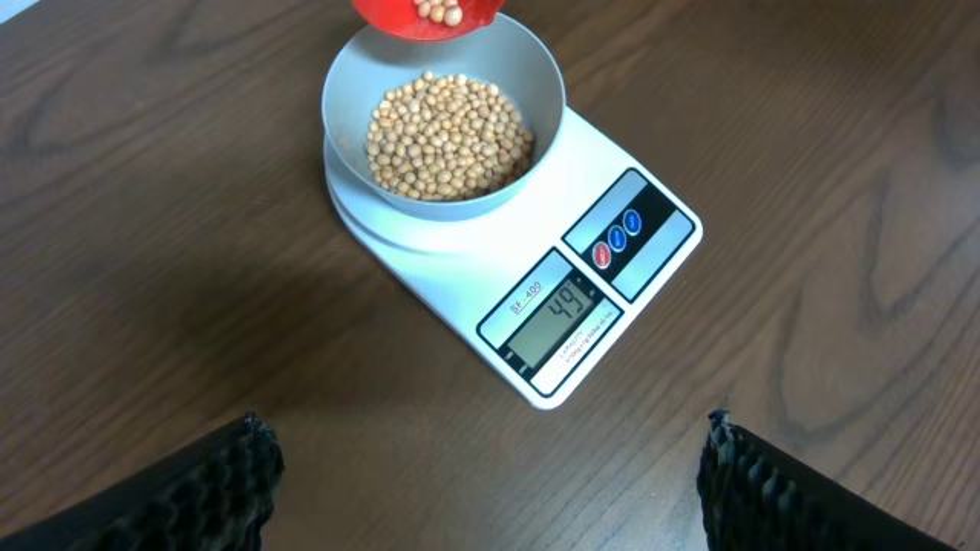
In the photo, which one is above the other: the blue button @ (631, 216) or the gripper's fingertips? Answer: the blue button @ (631, 216)
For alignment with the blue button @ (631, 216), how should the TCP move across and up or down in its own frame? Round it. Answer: right: 8 centimeters; down: 3 centimeters
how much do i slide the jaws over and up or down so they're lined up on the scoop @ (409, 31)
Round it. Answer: left: 4 centimeters; up: 7 centimeters
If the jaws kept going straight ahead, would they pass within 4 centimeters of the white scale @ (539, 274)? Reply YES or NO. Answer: NO
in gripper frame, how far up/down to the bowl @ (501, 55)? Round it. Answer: up: 6 centimeters
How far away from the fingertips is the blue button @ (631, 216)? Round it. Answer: ~23 centimeters
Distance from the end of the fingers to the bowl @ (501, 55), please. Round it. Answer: ~24 centimeters
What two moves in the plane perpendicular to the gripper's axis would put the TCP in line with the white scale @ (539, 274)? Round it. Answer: right: 3 centimeters; down: 5 centimeters
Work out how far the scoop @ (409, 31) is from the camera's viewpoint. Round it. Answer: ~21 centimeters
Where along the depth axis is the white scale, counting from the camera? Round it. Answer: ~28 centimeters
